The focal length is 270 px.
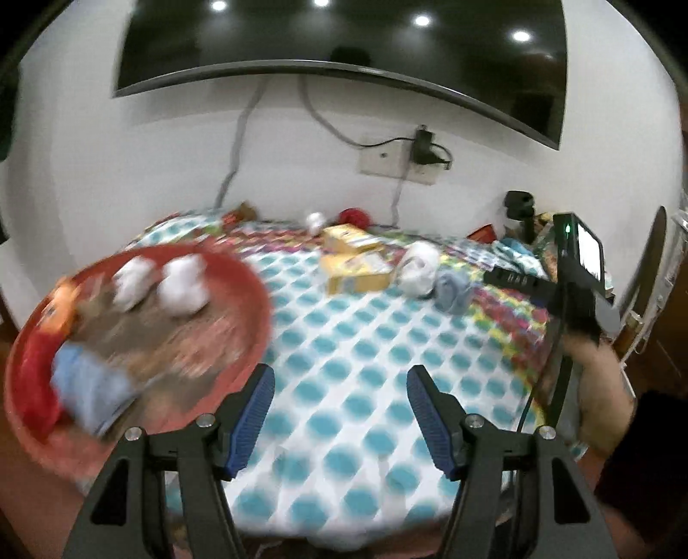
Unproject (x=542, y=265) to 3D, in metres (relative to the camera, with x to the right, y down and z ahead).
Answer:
(0.488, -0.076, 0.494)

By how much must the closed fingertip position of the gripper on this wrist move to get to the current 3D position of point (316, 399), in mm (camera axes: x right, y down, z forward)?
(-19, 48, 72)

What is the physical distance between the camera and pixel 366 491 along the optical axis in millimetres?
141

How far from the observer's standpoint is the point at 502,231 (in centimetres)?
60.3

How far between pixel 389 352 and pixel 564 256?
20.6 cm

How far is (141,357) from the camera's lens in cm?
19.8

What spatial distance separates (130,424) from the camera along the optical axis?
0.463ft

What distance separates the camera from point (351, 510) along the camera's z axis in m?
0.129

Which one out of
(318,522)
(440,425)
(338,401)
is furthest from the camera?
(338,401)

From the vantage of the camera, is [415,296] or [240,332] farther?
[415,296]

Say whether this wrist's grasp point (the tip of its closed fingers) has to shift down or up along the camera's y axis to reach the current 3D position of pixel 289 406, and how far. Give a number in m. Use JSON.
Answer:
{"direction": "down", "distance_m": 0.051}

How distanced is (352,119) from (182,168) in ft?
1.202

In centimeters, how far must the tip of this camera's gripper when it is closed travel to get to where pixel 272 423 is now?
9.1

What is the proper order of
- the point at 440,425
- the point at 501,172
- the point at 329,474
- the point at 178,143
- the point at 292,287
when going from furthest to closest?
the point at 501,172
the point at 178,143
the point at 292,287
the point at 329,474
the point at 440,425

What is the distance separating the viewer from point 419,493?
14.0 centimetres

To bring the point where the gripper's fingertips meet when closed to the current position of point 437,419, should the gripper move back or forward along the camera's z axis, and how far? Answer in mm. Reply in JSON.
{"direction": "back", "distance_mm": 54}

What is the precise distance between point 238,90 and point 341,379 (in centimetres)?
53.5

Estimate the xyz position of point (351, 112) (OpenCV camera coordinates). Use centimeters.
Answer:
(2.4, -36.1, 42.4)

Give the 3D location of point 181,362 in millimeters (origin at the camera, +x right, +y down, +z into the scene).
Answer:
(-144, 60, 205)

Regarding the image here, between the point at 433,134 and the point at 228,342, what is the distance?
1.625 feet

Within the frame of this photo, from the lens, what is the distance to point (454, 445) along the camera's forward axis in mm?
64

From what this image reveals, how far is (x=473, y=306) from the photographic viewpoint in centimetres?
34.9

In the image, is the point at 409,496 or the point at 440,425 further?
the point at 409,496

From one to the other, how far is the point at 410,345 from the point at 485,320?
0.138 m

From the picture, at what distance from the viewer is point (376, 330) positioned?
0.931ft

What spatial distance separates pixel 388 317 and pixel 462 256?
11.84 inches

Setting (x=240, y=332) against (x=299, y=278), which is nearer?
(x=240, y=332)
